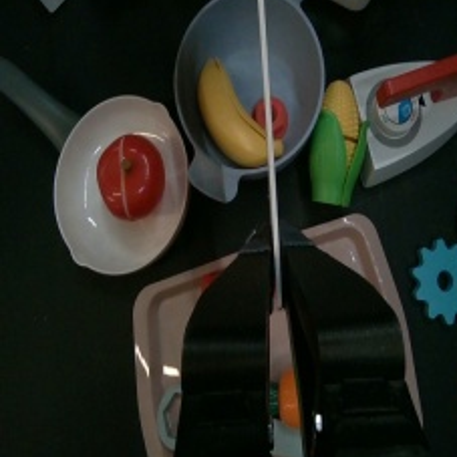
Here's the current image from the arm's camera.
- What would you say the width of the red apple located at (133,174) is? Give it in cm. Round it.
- 5 cm
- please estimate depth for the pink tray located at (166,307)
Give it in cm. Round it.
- 29 cm
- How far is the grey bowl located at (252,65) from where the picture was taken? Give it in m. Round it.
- 0.31 m
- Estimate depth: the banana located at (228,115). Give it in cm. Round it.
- 28 cm
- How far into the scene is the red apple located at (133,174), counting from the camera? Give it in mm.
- 260 mm
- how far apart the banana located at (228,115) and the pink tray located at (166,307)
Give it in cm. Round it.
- 14 cm
